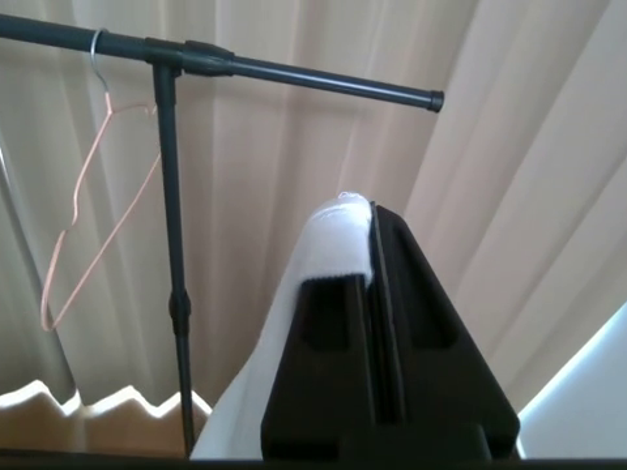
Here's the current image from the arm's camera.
- more distant of point (385, 80) / point (438, 259): point (438, 259)
- point (587, 313) depth estimate: 104.8 cm
- point (110, 131) z distance from camera: 77.5 cm
- camera depth of point (123, 97): 74.0 cm
- 3D distance between point (110, 131) and point (385, 80): 49.2 cm
- depth at point (133, 328): 112.6 cm
